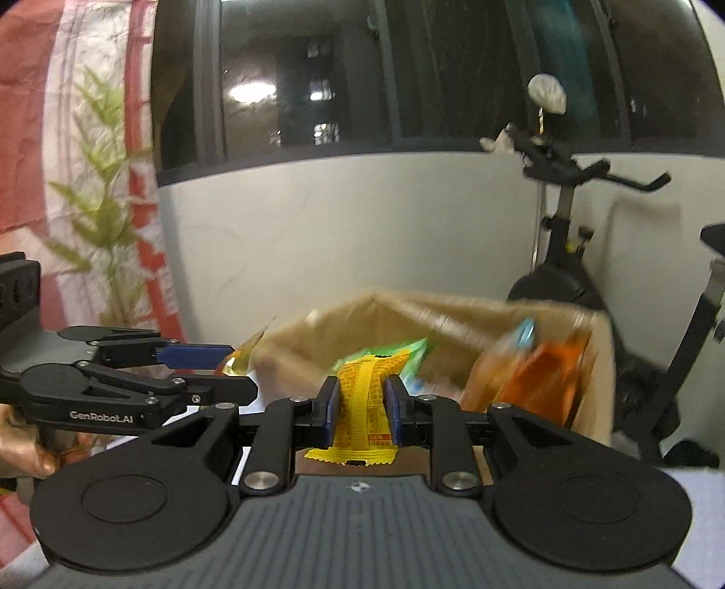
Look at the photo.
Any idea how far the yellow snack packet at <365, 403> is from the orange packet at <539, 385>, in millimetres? Looks like 162 mm.
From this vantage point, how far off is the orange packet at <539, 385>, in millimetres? Maybe 224 mm.
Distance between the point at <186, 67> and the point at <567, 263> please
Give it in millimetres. Best guess: 1748 mm.
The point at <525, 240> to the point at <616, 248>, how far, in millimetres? My estimate is 472 mm.
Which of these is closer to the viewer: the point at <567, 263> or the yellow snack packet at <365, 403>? The closer one is the yellow snack packet at <365, 403>.
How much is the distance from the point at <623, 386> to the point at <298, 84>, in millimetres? Somewhere around 1588 mm.
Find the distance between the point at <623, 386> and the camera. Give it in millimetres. Roughly 625 mm.
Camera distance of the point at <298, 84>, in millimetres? Close to 1233 mm.
